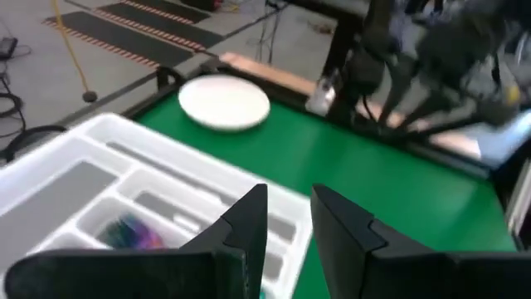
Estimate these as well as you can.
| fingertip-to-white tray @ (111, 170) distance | 40.8 cm. |
